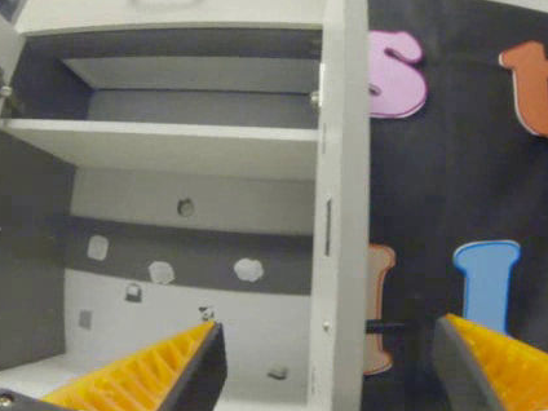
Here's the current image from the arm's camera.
Find the real distance, not the image one, between the spot at pixel (520, 0) and the spot at pixel (114, 268). Answer in cm. Number only.
206.1
Find the real distance, not the image one, between the spot at pixel (175, 312) and the spot at pixel (482, 173). Answer in cm. Number only.
75.1
Find the real distance, not the image one, between the spot at pixel (469, 158) and the spot at pixel (23, 374). Answer in cm. Number only.
103.4
